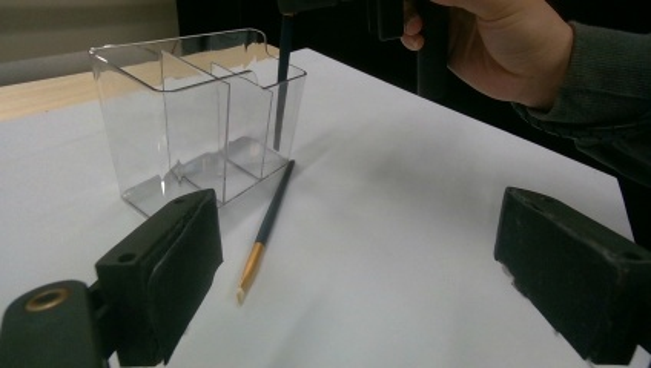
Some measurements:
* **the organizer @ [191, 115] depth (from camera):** 17.5 cm.
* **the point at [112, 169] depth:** 25.1 cm.
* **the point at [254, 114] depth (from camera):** 22.0 cm.
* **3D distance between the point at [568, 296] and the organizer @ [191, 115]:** 17.2 cm.
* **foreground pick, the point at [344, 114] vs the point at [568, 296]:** The point at [568, 296].
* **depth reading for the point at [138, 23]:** 161.6 cm.
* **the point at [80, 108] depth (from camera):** 30.3 cm.
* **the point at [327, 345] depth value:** 18.1 cm.
